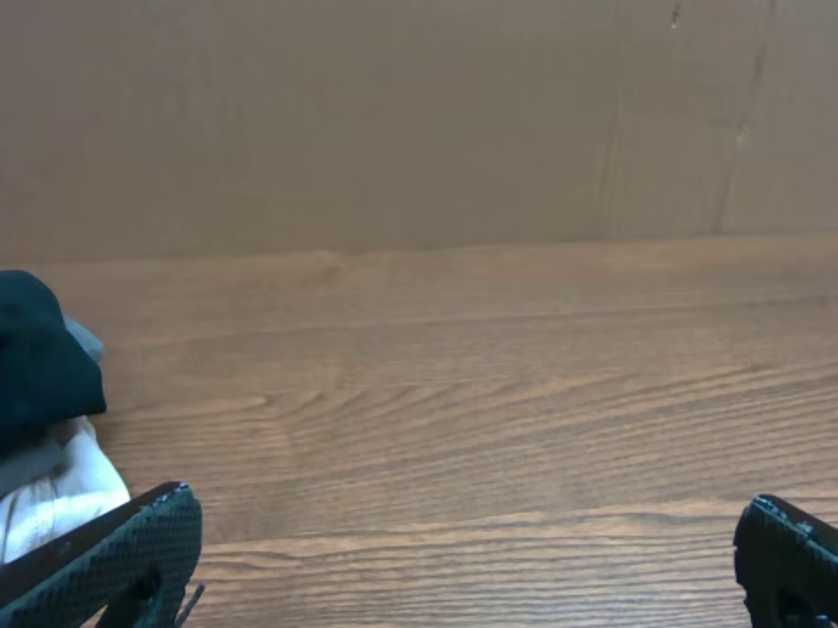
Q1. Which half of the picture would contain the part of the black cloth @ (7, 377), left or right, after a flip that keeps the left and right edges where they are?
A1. Left.

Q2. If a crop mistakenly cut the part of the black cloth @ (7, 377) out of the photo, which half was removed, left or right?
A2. Left.

